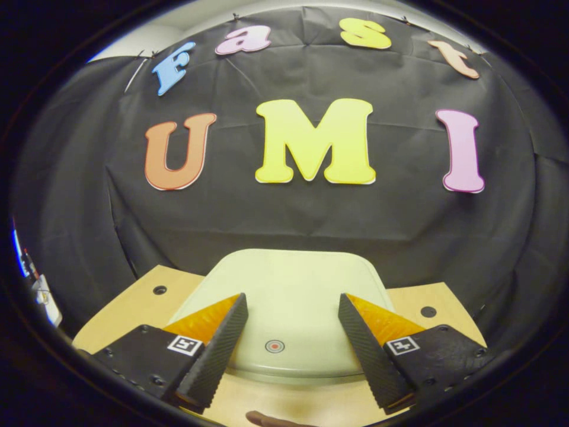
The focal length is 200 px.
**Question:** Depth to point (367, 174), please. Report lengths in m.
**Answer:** Point (367, 174) sits about 0.473 m away.

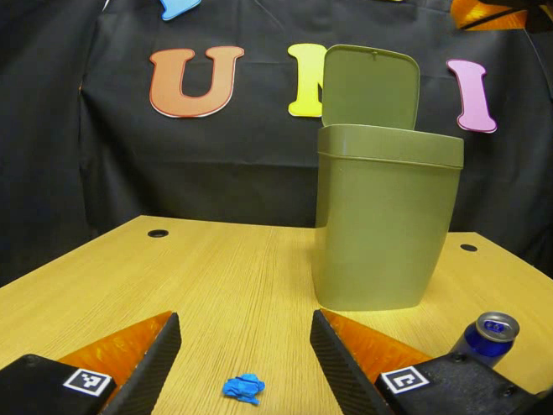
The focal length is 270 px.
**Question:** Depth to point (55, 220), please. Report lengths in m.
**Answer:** Point (55, 220) sits about 0.621 m away.

